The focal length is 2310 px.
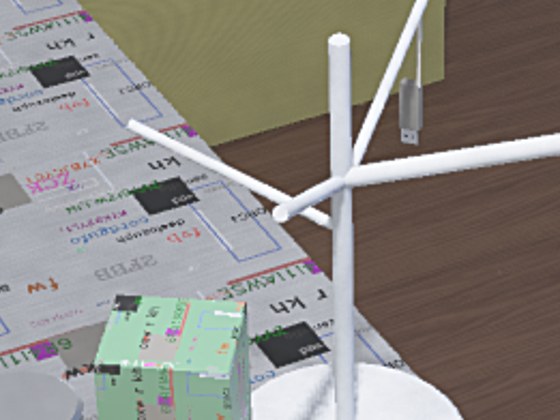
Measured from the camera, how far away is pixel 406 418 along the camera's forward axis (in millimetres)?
1529

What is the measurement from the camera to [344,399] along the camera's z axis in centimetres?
149.4

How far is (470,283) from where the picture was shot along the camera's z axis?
2.822 metres

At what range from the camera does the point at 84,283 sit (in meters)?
1.691

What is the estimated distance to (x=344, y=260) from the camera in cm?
143.2

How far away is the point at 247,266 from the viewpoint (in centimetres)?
170.3

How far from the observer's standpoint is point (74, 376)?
5.249 ft
